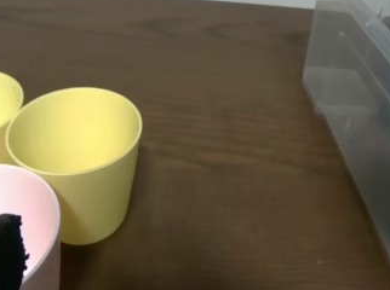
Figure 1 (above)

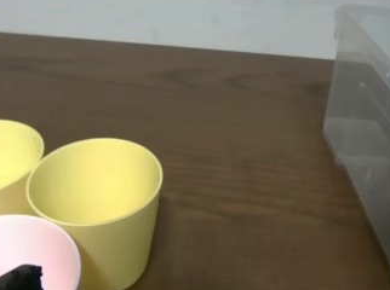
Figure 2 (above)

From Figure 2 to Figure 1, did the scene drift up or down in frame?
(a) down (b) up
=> b
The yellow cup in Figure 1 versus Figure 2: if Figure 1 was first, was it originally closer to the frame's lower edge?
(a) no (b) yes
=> a
